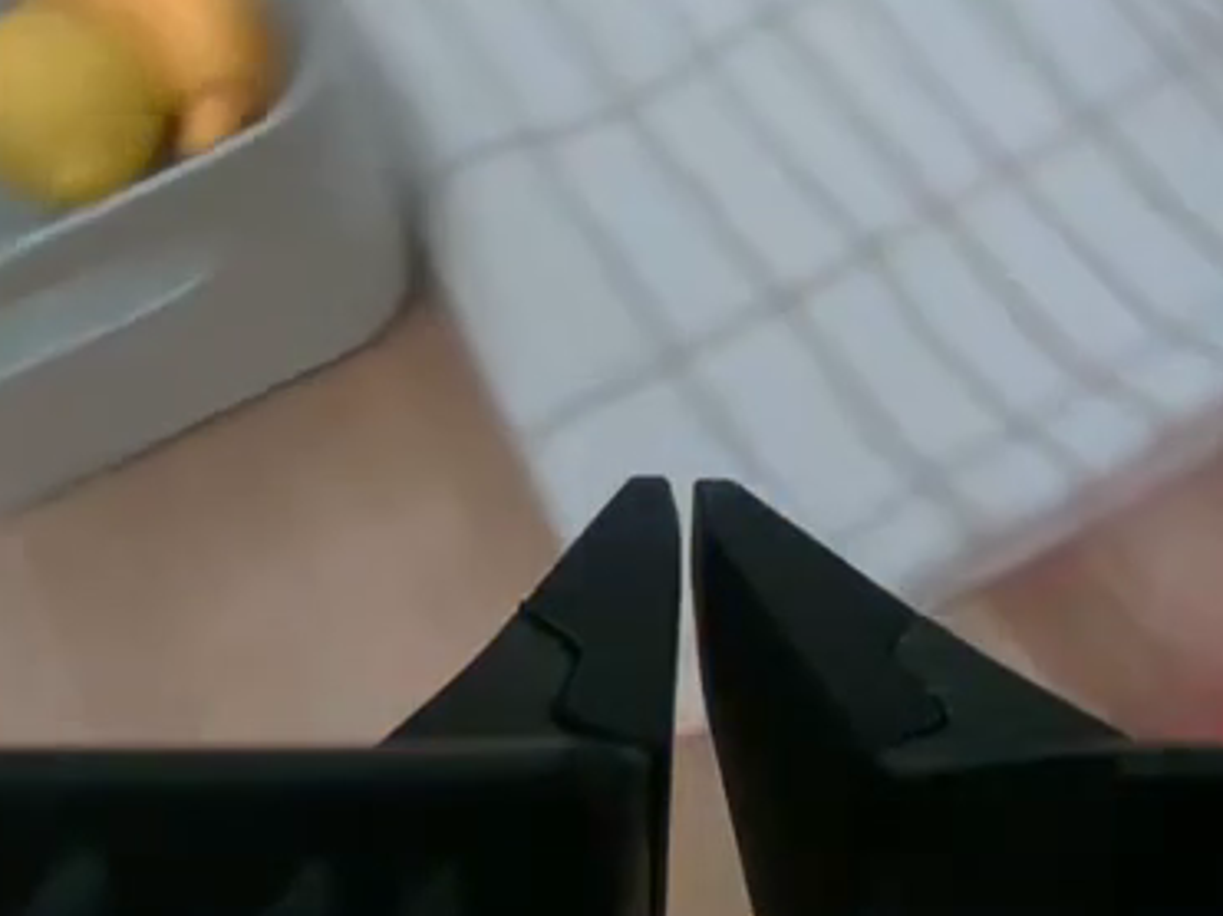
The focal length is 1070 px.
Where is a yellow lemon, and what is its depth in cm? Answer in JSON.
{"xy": [60, 97], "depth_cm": 23.0}
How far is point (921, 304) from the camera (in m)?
0.21
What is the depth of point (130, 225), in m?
0.16
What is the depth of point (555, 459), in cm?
20.3
